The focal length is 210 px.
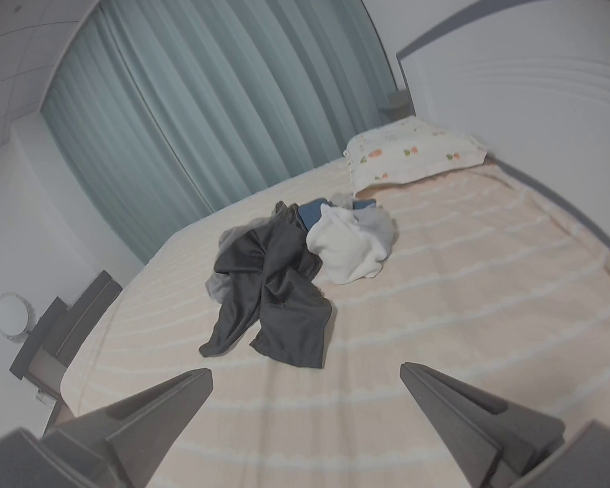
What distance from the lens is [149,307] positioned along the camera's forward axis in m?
0.67

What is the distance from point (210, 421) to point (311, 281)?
313mm

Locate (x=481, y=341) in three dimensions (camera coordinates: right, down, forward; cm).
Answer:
(21.9, 11.4, 18.9)

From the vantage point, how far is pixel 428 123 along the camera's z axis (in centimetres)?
73.7

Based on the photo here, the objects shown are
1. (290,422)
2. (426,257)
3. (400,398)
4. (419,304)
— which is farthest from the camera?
(426,257)

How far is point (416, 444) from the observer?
13.6 centimetres

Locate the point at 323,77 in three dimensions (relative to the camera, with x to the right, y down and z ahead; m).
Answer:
(0.124, -1.100, 1.167)

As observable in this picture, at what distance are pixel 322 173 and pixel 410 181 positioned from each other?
0.56m

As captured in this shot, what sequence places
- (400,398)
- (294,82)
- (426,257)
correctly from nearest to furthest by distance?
(400,398)
(426,257)
(294,82)

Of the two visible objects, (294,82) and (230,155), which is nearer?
(294,82)

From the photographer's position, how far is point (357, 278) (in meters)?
0.37

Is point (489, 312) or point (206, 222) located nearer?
point (489, 312)

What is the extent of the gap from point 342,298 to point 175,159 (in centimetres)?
185.1

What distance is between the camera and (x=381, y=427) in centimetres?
16.6

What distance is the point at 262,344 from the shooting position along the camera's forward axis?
316mm

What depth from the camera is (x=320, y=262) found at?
0.44 m

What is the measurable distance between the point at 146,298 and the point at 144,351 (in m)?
0.39

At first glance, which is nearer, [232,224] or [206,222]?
[232,224]

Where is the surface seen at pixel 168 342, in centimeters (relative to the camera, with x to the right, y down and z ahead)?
(-36.4, 25.2, 44.6)

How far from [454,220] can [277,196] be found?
823mm

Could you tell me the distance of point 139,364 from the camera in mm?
418

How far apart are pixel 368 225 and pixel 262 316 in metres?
0.26

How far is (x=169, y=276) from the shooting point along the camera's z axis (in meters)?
0.83
